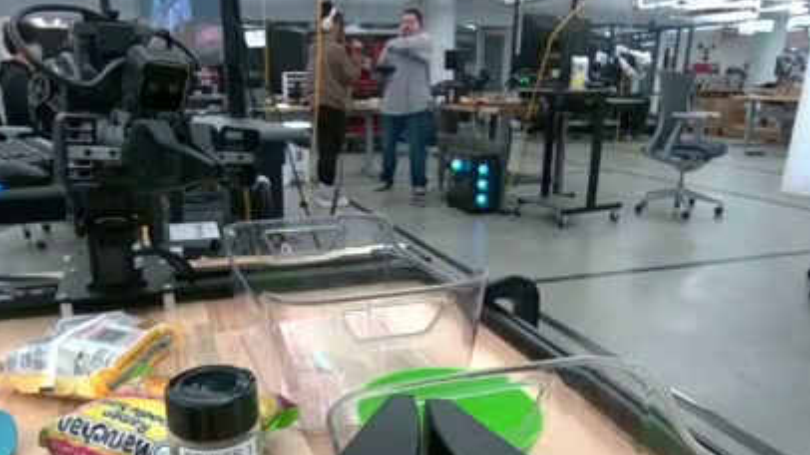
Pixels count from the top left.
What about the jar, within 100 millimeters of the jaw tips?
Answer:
No.
